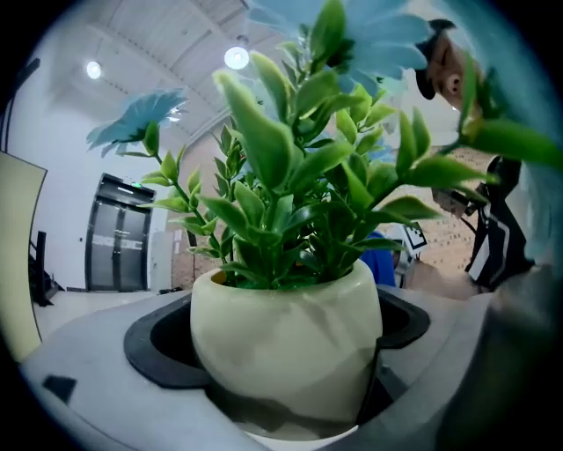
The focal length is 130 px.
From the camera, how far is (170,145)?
3710 mm

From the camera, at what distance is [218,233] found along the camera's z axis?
2377 mm
